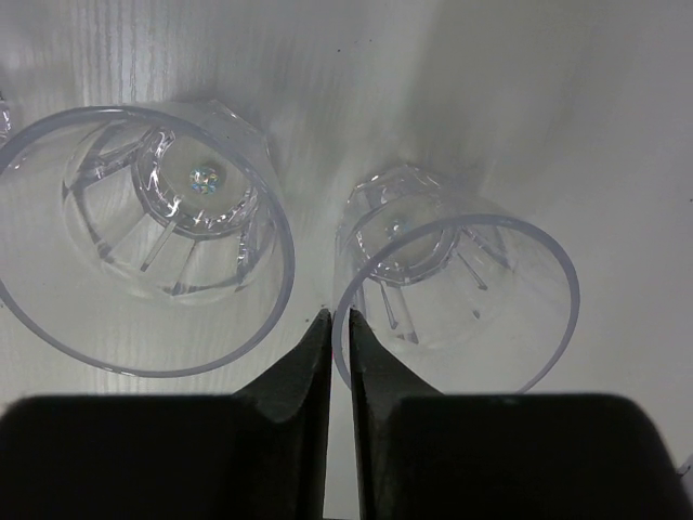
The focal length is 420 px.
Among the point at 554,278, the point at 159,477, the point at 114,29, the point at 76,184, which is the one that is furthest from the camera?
the point at 554,278

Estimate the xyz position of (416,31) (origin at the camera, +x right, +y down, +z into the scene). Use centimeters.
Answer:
(3.0, -9.6, 17.7)

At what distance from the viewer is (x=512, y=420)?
3.3 cm

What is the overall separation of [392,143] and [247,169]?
0.224 ft

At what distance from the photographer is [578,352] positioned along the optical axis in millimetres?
271

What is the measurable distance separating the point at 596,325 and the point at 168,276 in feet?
0.83

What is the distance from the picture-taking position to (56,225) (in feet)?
0.65

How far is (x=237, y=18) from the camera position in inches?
6.59

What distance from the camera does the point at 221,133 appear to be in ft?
0.61

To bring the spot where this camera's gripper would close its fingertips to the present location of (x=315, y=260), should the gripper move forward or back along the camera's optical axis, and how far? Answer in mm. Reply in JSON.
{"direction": "forward", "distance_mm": 72}

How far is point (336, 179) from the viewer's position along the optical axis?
202 millimetres

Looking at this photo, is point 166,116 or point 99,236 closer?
point 166,116

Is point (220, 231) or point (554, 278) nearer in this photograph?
point (220, 231)

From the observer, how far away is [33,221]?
0.638 feet

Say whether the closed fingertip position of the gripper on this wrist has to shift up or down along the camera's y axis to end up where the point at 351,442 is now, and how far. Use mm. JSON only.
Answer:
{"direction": "down", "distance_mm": 102}

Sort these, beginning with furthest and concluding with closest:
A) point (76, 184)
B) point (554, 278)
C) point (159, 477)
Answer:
1. point (554, 278)
2. point (76, 184)
3. point (159, 477)

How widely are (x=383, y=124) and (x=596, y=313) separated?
0.18 m

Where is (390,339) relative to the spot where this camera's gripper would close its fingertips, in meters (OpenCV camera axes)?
(0.028, 0.024, 0.093)

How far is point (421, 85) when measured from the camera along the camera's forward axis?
0.612ft

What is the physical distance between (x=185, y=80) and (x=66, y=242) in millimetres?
97

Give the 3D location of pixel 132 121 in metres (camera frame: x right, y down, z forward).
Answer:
(-0.091, -0.059, 0.181)

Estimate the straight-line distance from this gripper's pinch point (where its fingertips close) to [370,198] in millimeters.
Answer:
77

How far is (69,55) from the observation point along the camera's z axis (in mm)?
167

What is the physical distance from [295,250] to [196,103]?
8.2cm

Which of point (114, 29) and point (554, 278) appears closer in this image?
point (114, 29)

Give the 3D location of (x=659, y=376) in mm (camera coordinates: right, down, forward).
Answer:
(218, 80, 290)

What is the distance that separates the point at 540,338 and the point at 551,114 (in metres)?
0.13
